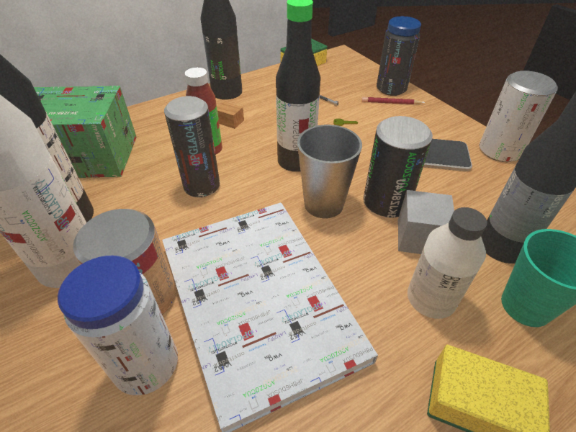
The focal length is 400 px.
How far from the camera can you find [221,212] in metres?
0.549

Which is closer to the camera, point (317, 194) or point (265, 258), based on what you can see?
point (265, 258)

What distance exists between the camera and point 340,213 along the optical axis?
1.795 ft

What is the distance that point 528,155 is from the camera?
408 mm

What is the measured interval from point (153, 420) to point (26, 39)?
0.736m

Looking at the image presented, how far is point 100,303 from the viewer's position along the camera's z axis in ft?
0.941

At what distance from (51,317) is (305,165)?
1.088 ft

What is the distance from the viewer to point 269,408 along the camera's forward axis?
0.365 meters

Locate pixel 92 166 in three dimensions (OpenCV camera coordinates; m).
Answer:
(-0.286, -0.072, 0.583)

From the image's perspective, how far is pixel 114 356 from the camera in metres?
0.314

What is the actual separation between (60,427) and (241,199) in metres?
0.330

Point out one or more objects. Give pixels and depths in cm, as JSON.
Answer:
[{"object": "book", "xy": [263, 315], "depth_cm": 41.8}, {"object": "jar", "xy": [119, 323], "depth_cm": 29.4}, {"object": "block", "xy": [230, 114], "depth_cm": 67.2}, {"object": "cup", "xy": [327, 176], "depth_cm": 47.4}]

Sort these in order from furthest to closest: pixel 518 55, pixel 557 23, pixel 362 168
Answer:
1. pixel 518 55
2. pixel 557 23
3. pixel 362 168

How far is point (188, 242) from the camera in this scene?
486mm

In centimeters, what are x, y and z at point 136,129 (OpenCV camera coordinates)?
(-26.1, -14.8, 68.5)

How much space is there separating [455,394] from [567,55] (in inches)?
89.66

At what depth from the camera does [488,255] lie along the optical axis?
49.7 centimetres

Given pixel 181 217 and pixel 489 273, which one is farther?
pixel 181 217
